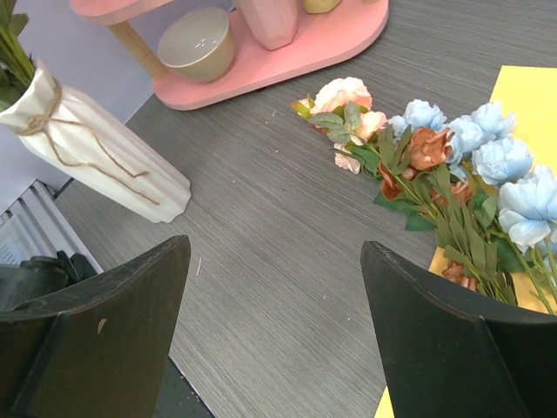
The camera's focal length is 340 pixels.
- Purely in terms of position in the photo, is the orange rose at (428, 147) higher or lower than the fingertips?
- higher
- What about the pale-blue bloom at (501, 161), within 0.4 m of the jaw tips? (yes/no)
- yes
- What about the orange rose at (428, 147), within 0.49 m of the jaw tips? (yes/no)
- yes
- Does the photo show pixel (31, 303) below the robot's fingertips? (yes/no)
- yes
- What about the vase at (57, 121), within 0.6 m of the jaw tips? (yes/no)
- yes
